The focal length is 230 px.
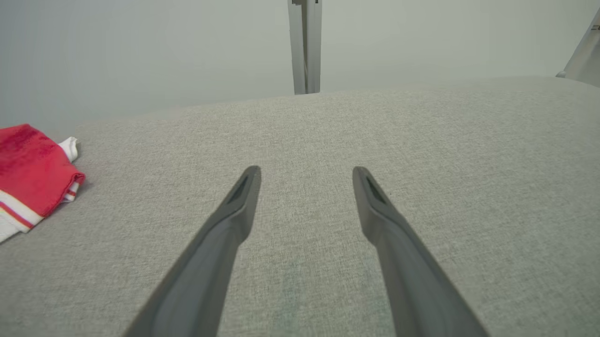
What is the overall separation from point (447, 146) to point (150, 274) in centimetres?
28.3

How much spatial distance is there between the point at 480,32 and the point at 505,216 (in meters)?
0.729

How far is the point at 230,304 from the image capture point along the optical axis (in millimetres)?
135

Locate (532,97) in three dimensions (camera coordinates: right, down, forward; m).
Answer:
(0.358, -0.099, 0.334)

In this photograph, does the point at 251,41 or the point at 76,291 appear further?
the point at 251,41

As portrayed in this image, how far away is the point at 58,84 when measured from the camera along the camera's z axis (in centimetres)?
53.0

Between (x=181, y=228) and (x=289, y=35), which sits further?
(x=289, y=35)

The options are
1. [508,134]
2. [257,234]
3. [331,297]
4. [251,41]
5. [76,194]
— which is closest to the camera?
[331,297]

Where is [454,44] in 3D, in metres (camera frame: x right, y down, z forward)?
(0.452, -0.342, 0.650)

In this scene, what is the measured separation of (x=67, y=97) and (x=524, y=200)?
883mm

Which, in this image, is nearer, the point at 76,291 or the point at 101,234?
the point at 76,291

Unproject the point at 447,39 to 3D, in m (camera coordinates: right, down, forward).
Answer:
(0.422, -0.350, 0.637)

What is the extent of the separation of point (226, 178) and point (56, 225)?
0.146 meters

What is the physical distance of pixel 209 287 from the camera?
59 mm

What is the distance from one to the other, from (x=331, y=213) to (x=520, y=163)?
195 mm

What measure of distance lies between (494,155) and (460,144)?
3.1 cm

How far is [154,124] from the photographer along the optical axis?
0.311 metres

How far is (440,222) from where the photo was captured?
0.553 feet

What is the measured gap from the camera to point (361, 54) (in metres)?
0.626

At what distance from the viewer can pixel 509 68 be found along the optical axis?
73.2 cm

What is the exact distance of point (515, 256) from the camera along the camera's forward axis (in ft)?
0.485

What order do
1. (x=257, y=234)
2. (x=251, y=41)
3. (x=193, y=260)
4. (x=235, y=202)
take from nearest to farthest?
(x=193, y=260) < (x=235, y=202) < (x=257, y=234) < (x=251, y=41)

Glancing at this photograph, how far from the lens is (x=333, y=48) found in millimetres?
607
